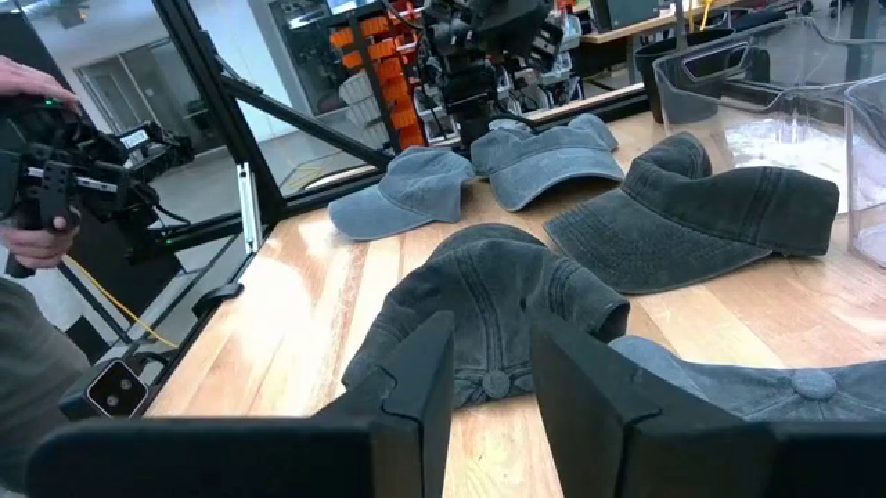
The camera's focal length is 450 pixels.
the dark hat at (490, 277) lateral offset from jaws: right by 0.023 meters
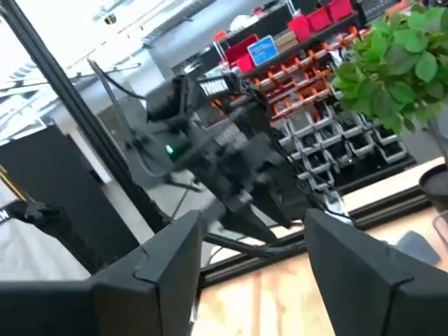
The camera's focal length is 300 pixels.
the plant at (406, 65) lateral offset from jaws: right by 0.256 meters
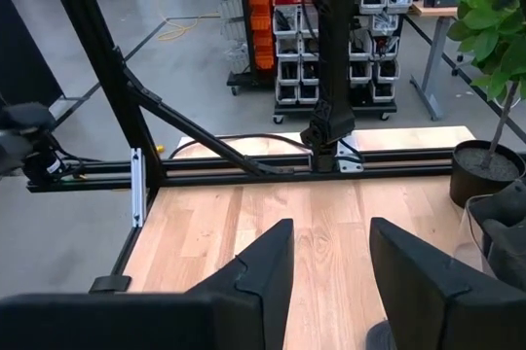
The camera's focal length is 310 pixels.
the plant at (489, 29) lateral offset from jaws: right by 0.220 meters
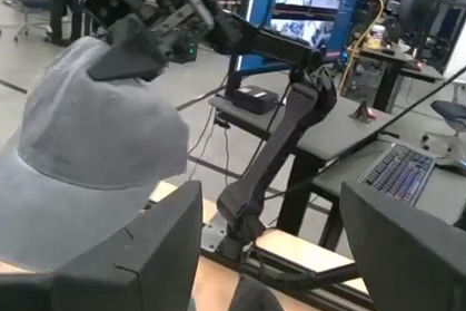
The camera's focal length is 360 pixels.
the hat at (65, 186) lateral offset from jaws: left by 0.149 meters
